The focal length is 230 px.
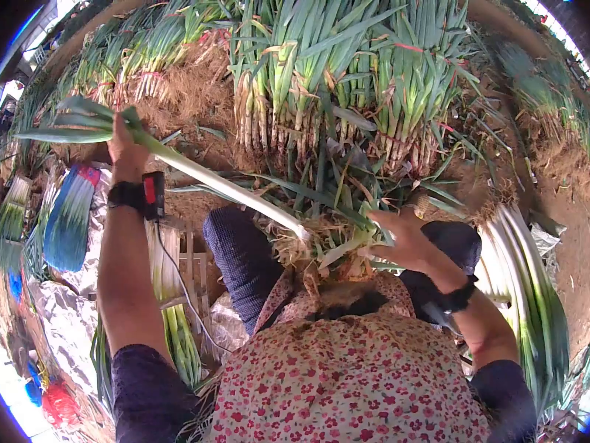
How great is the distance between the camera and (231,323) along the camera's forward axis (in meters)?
0.840

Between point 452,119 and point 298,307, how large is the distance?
1260 mm

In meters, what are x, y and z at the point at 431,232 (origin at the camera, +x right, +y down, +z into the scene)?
(0.397, 0.029, 0.573)

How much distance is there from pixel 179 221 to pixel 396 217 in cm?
67.5

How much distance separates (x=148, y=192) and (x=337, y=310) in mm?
317

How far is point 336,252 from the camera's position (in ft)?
2.305

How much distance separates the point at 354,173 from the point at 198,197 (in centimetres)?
66.0

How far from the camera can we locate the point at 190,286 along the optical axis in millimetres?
697

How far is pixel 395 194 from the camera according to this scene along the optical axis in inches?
33.32

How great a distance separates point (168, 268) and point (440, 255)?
0.744m

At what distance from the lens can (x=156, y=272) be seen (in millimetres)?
575

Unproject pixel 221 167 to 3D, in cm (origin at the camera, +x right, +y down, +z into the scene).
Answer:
(-33.1, -24.3, 96.0)

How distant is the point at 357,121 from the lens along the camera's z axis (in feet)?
2.630

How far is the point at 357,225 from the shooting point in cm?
72.7

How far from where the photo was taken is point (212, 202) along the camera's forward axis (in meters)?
0.948

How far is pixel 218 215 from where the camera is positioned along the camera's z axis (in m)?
0.465

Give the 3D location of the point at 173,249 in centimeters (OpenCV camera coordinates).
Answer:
(-41.6, 9.3, 69.1)

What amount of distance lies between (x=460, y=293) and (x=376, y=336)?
0.636 ft
